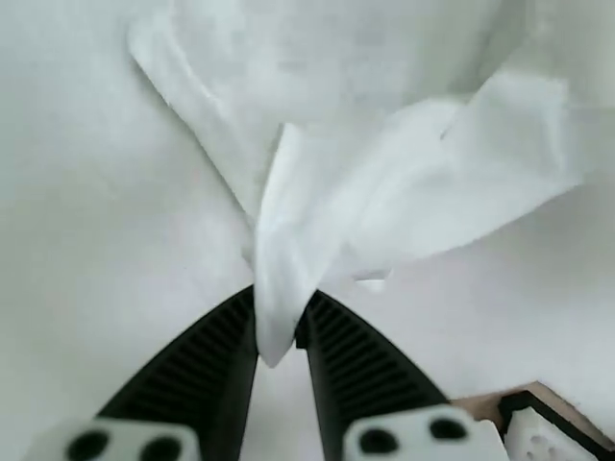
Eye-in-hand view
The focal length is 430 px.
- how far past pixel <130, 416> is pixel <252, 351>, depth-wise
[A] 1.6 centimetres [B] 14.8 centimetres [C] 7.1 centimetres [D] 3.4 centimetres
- D
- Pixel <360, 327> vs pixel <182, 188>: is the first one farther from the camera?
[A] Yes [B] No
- B
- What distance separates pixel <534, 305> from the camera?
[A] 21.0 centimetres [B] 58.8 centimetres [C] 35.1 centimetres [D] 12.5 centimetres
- A
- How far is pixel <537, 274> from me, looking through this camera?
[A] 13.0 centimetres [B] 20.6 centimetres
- B
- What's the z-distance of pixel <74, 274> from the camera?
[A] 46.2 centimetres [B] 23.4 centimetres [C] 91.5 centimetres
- B
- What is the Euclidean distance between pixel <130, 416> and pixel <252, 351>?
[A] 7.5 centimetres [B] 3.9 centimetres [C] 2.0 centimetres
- B
